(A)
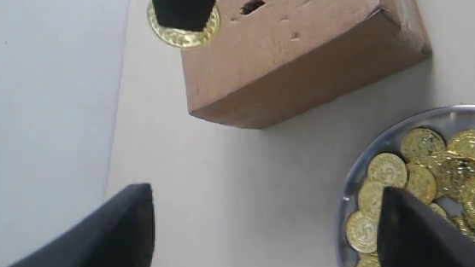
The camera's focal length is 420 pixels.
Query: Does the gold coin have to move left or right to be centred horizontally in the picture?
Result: left
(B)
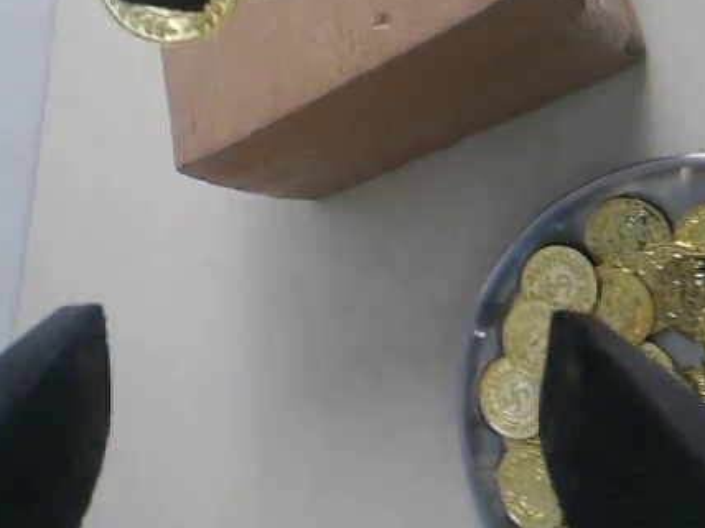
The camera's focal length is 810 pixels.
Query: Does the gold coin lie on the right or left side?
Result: right
